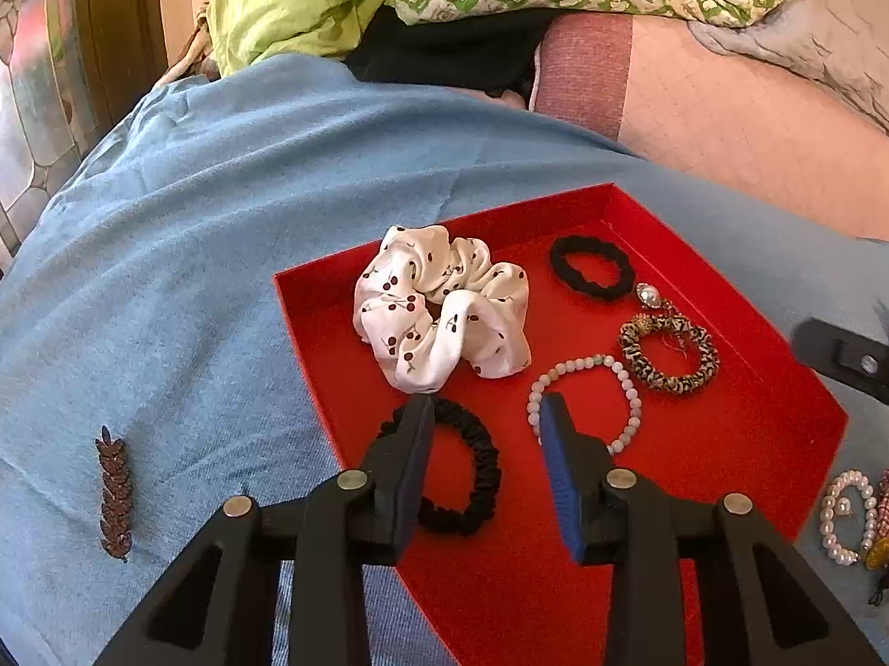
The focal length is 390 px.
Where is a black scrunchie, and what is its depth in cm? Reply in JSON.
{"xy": [573, 244], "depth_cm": 25.6}
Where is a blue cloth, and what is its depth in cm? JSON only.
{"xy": [223, 215], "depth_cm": 21.8}
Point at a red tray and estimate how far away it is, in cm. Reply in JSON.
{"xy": [524, 617], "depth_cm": 11.5}
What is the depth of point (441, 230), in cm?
19.5
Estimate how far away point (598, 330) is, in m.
0.217
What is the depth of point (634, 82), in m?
0.383
